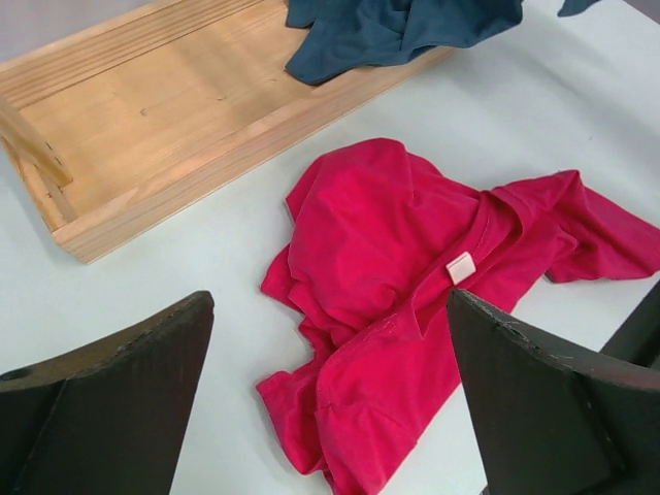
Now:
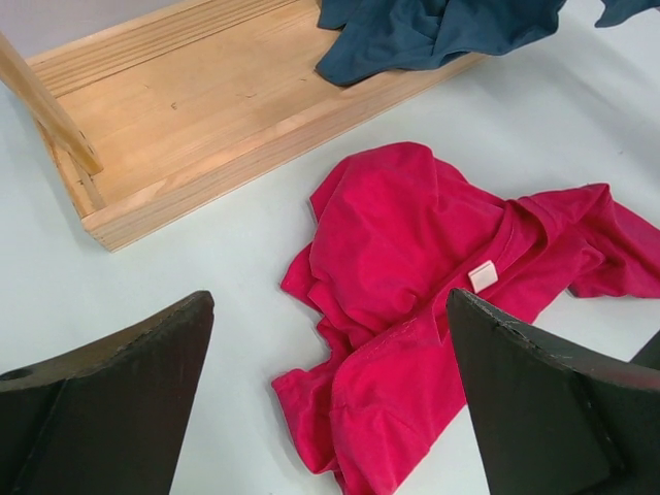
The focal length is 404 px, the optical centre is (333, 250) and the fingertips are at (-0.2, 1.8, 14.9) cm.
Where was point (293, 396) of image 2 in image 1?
[278, 398]
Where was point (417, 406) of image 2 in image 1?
[402, 401]
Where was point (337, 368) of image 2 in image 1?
[321, 368]
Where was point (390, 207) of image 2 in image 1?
[365, 204]
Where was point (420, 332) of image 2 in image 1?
[401, 327]
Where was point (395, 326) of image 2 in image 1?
[376, 322]
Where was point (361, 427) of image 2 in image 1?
[347, 425]
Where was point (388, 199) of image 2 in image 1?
[363, 196]
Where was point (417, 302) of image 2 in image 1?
[397, 297]
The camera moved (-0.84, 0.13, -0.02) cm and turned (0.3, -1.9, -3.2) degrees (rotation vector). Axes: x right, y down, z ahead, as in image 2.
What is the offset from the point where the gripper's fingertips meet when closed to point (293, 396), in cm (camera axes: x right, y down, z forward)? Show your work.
In image 1: (278, 398)
Lens distortion: small
Corrected for the turn = (278, 398) rotated by (-0.3, 1.9, 3.2) degrees = (283, 397)
Disparity in x = 283 - 293 = -10 px
Pixels from centre = 283 - 333 = -50 px
Depth = (focal length * move right - pixels from centre * move ahead) / disparity = (404 * (-0.84) - (-50) * (-0.02)) / (-10) = (-339.36 - 1) / (-10) = -340.36 / (-10) = 34.0 cm
Right of the camera = (x - centre x) * depth / focal length = (293 - 333) * 34.0 / 404 = -3.4 cm
Down from the camera = (y - centre y) * depth / focal length = (396 - 250) * 34.0 / 404 = 12.3 cm
Offset = (right, down, depth) - fingertips = (-3.4, 12.3, 34.0) - (-0.2, 1.8, 14.9) = (-3.2, 10.5, 19.1) cm
Between the fingers? no
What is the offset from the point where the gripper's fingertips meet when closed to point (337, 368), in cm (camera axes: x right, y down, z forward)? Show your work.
In image 1: (321, 368)
Lens distortion: small
Corrected for the turn = (321, 368) rotated by (-0.3, 1.9, 3.2) degrees = (328, 370)
Disparity in x = 328 - 337 = -9 px, too small to triangulate
Depth ≈ 35.2 cm
Right of the camera = (x - centre x) * depth / focal length = (337 - 333) * 35.2 / 404 = 0.3 cm
Down from the camera = (y - centre y) * depth / focal length = (368 - 250) * 35.2 / 404 = 10.3 cm
Offset = (right, down, depth) - fingertips = (0.3, 10.3, 35.2) - (-0.2, 1.8, 14.9) = (0.5, 8.5, 20.3) cm
Between the fingers? no
